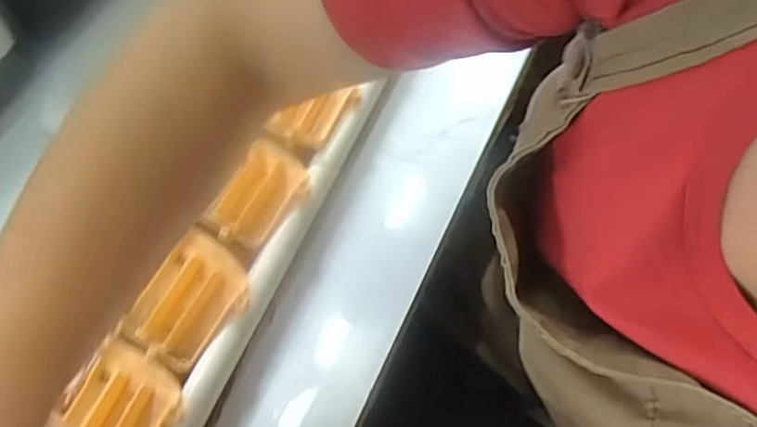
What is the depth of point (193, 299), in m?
0.348
